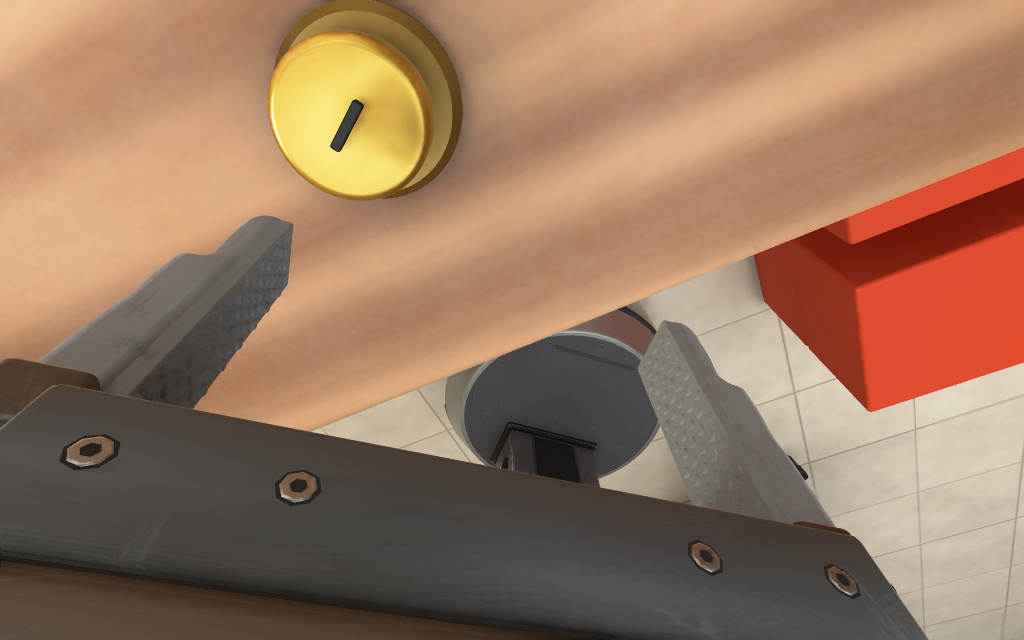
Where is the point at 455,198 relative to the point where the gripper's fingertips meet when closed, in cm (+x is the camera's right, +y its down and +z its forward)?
(-1.9, -5.4, 9.5)

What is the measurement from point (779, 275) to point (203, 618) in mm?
1267

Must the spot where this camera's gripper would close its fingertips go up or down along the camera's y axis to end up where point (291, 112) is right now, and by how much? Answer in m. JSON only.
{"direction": "up", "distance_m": 0.070}

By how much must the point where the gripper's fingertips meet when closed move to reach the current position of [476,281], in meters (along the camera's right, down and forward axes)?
(-0.010, -0.015, 0.119)

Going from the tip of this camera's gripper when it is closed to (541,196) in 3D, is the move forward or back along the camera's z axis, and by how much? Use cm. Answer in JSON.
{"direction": "forward", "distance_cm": 9.6}

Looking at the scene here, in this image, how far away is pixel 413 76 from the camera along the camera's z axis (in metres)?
0.182

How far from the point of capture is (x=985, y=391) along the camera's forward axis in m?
1.532

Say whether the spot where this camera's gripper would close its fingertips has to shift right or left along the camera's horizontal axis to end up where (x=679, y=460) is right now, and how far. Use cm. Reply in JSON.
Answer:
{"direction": "right", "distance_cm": 5.2}

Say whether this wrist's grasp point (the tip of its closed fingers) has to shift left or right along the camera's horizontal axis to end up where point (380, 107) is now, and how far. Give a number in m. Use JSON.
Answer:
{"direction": "left", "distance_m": 0.039}

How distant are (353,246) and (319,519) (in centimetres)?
22.2

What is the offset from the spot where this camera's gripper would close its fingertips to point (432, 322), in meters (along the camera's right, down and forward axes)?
(-0.036, 0.007, 0.132)

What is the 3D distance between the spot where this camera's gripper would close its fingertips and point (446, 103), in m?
0.109

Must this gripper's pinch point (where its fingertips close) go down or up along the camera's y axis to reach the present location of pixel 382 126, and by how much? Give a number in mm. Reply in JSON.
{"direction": "up", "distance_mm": 66}

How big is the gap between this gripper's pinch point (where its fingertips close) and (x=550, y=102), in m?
0.121

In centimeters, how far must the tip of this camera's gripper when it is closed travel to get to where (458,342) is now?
14.2

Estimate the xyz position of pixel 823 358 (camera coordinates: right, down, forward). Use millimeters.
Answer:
(663, 82, 1078)

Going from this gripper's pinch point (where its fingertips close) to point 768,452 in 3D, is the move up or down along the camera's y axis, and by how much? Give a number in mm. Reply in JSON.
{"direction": "down", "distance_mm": 34}

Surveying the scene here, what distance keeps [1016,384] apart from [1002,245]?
3.606 feet

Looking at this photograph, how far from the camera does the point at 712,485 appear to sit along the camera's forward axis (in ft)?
0.376

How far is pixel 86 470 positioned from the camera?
0.165 ft
